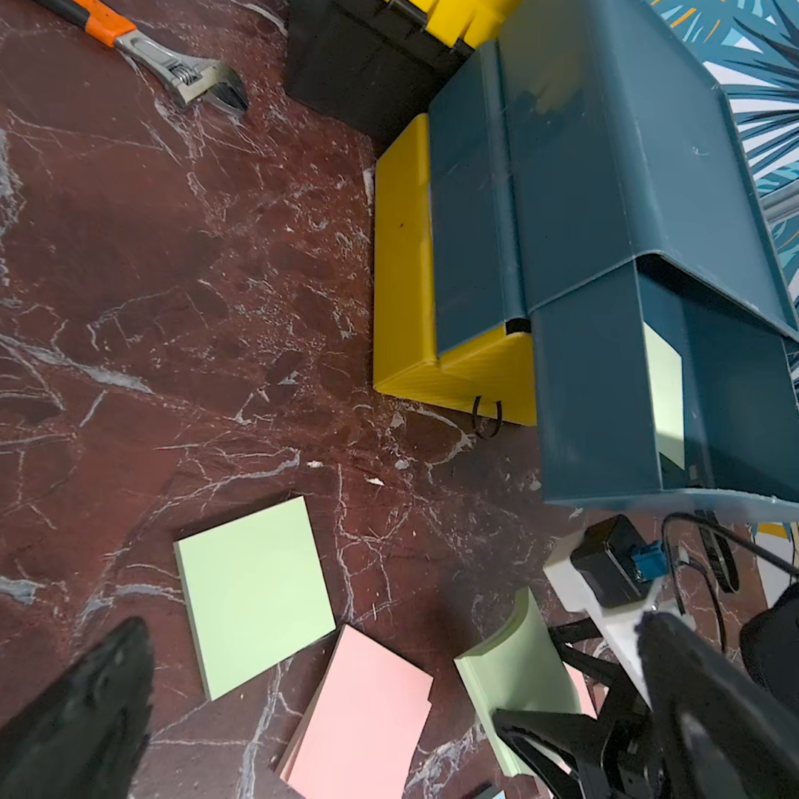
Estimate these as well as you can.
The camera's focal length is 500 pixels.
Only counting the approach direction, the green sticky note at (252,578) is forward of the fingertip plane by 5.4 in.
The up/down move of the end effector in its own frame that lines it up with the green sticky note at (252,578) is 5.9 in down.
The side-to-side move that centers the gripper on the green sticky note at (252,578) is 3.2 in to the left.
